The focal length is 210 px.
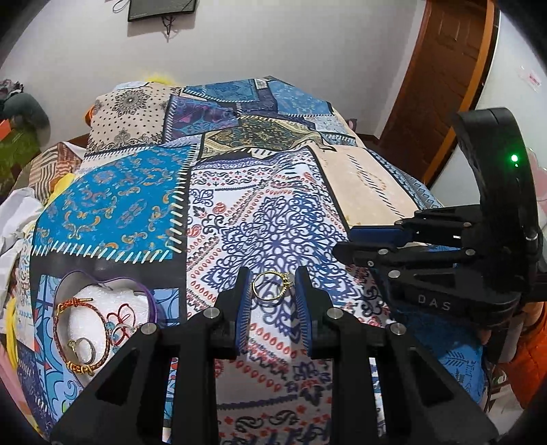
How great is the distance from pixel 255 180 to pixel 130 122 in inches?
15.14

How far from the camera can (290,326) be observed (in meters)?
0.120

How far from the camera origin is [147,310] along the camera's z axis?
4.78 inches

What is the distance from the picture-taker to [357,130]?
73.96 inches

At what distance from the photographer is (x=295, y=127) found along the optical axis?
1.465 feet

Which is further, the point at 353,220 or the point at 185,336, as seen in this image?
the point at 353,220

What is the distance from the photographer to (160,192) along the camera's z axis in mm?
219

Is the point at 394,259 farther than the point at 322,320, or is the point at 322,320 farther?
the point at 394,259

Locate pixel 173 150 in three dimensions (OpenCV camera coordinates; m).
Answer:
(-0.180, -0.125, 0.331)

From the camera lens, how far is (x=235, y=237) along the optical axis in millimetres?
201

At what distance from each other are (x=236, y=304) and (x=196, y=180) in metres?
0.192

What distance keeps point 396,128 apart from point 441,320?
7.115ft

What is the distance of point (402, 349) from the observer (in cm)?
5.3

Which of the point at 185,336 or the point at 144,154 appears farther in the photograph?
the point at 144,154

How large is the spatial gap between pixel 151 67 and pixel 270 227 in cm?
137.1

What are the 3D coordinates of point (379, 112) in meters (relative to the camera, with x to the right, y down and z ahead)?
(1.091, -1.116, 1.764)

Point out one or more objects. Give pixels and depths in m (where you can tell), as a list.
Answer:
- patterned bedspread (274, 212): 0.192 m
- gold ring (272, 286)
- red braided cord bracelet (68, 329)

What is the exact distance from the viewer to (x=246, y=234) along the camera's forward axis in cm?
19.6
